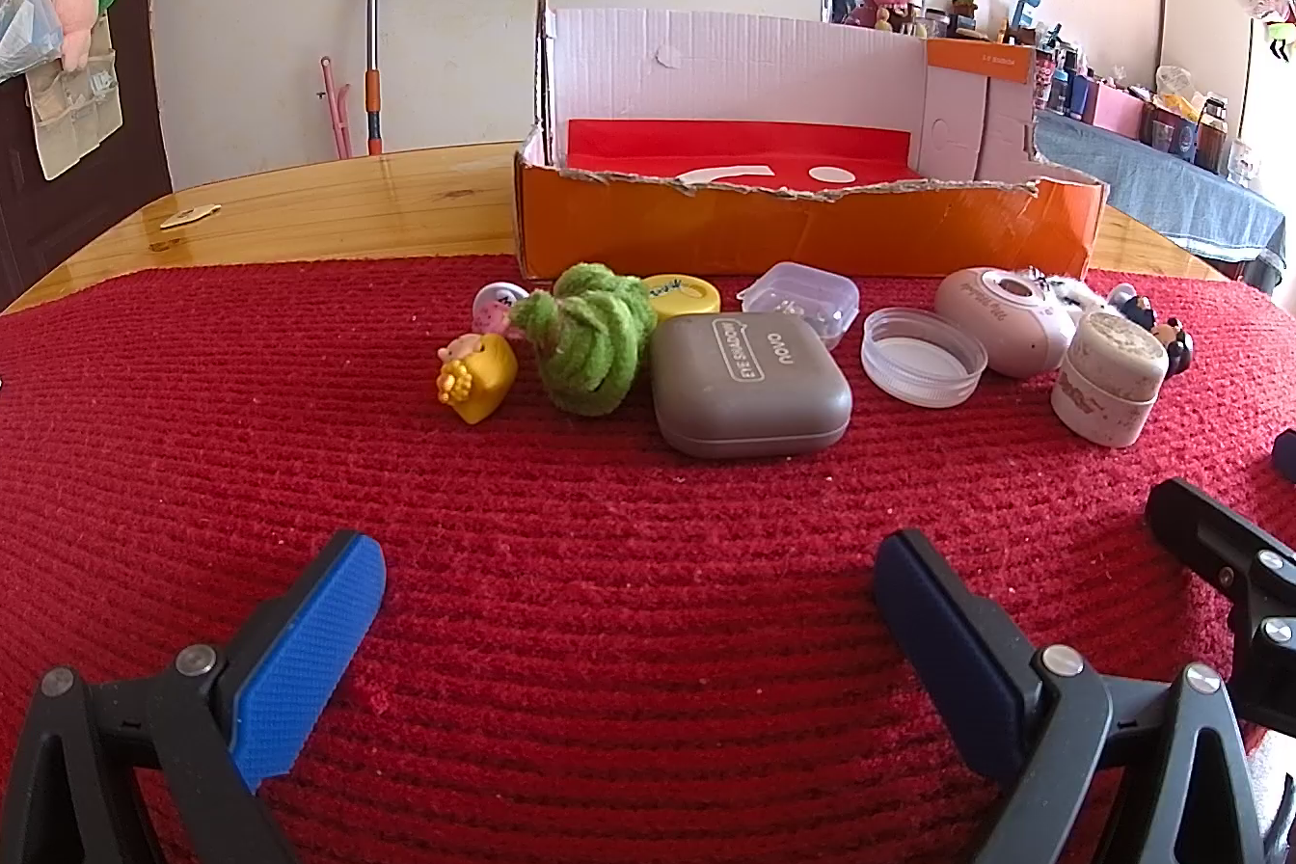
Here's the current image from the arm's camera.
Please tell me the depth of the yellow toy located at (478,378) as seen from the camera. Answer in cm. 14.6 cm
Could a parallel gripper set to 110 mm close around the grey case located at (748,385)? yep
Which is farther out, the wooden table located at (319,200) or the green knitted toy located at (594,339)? the wooden table
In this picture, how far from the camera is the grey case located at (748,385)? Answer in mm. 131 mm
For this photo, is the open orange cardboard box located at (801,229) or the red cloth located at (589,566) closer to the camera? the red cloth
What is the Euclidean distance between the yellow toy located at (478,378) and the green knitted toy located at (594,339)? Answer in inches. 1.2 in
